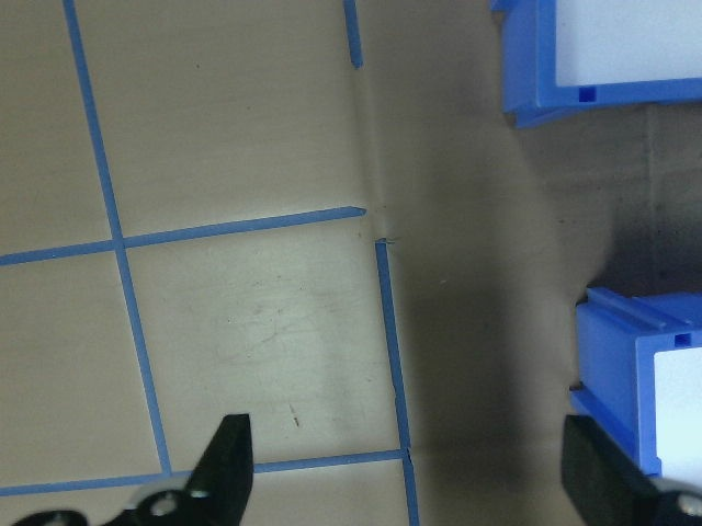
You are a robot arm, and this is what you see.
**what depth is pixel 599,230 at
Report lengths in cm.**
Estimated at 44.0 centimetres.

**How far off is pixel 101,87 from whoever took this picture, in cm?**
That's 44.5 centimetres.

**What distance separates pixel 452,462 from the camera, in cm?**
The depth is 48.1 centimetres.

**More than 20 centimetres between the camera and pixel 432,376? Yes or no?**
yes

